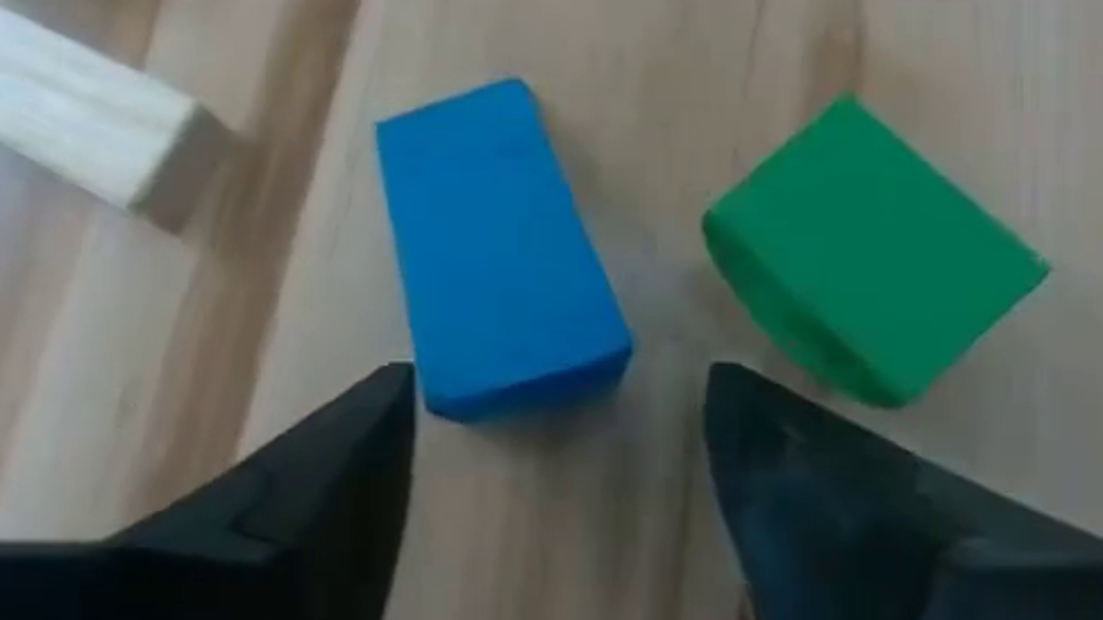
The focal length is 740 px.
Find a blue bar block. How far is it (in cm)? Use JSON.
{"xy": [498, 278], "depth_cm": 11.2}
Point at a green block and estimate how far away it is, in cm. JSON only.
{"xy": [870, 278], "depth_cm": 10.5}
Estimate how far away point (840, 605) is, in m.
0.073
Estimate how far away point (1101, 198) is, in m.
0.126
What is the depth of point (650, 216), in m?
0.134
